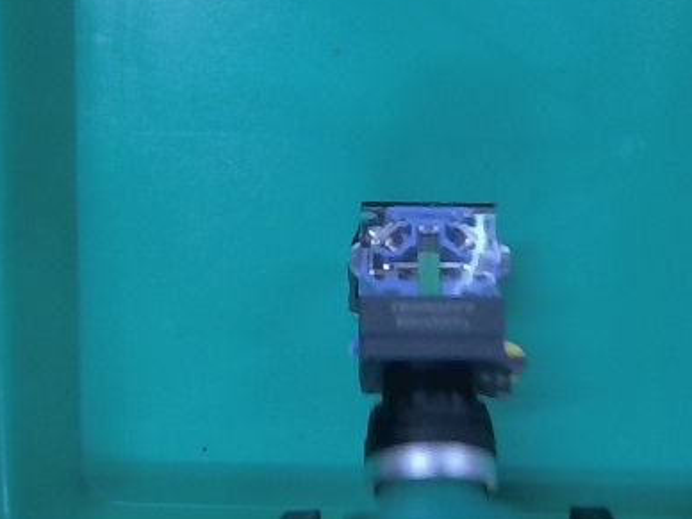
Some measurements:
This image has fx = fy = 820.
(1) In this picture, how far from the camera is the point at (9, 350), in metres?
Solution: It's about 0.211 m away.
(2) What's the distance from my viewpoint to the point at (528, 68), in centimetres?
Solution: Somewhere near 22.1 cm.
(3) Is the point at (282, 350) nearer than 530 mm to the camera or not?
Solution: yes
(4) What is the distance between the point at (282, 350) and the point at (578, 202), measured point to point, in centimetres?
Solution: Roughly 9.2 cm in a straight line.
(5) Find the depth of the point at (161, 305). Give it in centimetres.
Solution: 23.2 cm or so.
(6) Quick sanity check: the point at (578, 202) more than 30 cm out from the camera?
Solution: no
